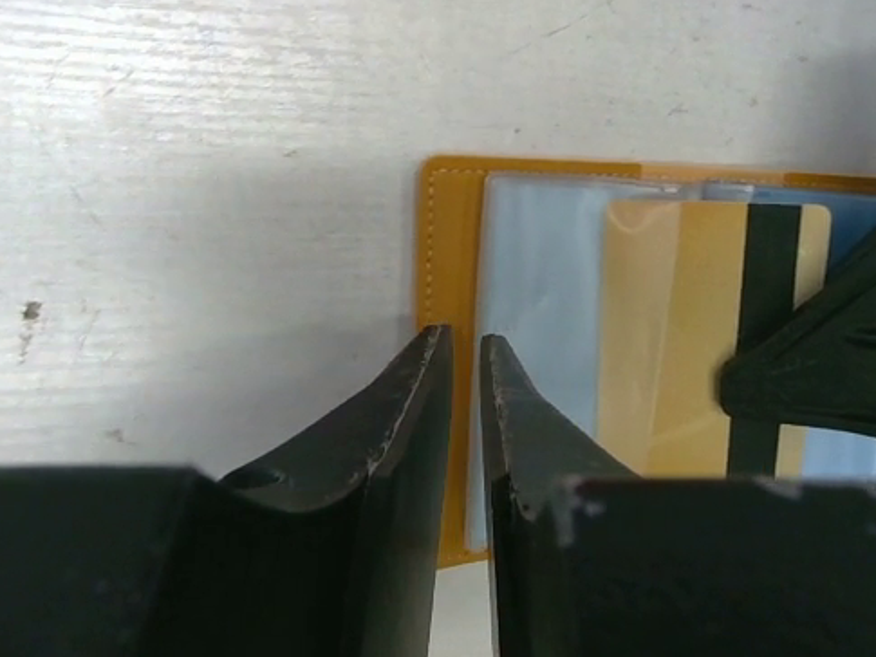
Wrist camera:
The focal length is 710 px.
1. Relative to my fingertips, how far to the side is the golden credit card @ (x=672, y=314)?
right 52 mm
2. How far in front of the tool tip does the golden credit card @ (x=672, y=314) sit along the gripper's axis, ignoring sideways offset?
25 mm
